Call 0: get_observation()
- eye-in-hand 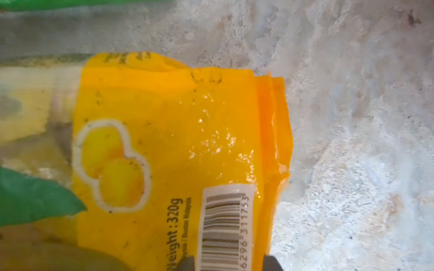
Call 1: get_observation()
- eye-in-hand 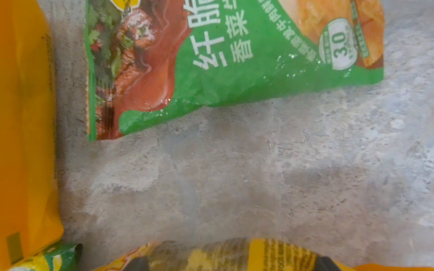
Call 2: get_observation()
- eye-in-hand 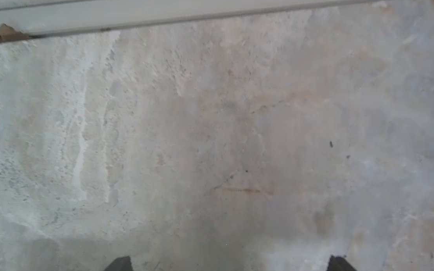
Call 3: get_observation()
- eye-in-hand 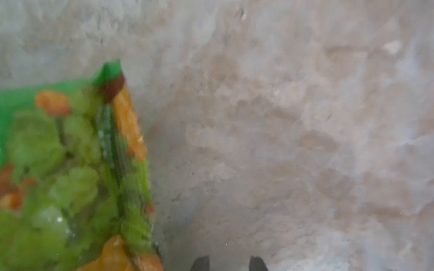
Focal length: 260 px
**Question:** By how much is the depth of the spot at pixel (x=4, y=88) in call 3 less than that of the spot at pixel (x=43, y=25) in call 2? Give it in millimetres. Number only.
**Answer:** 68

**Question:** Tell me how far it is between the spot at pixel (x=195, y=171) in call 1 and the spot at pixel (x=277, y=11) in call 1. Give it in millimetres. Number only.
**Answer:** 86

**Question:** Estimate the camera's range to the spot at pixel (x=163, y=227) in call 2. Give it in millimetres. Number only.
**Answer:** 144

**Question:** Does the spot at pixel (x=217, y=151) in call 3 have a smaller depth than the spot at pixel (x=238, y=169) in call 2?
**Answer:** yes

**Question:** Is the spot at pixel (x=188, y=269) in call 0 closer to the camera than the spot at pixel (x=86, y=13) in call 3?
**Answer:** yes

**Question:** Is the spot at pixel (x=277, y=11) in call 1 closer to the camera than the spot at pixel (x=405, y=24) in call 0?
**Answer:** yes

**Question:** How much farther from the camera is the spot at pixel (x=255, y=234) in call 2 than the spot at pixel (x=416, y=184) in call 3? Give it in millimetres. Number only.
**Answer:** 28

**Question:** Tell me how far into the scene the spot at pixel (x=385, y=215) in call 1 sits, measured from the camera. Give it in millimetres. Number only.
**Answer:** 125

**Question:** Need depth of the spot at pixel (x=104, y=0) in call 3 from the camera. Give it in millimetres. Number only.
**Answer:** 109

